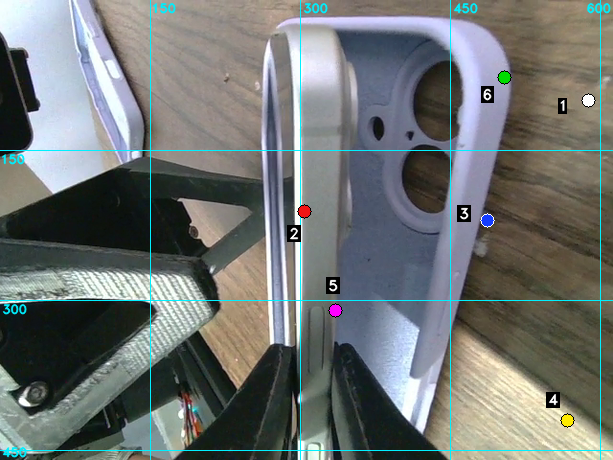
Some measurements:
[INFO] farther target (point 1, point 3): point 3
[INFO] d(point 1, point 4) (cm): 6.6
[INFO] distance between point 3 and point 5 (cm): 4.0
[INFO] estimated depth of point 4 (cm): 8.0
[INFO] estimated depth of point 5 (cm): 7.2
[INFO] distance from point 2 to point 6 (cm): 4.2
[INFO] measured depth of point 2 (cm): 6.3
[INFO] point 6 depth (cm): 6.5
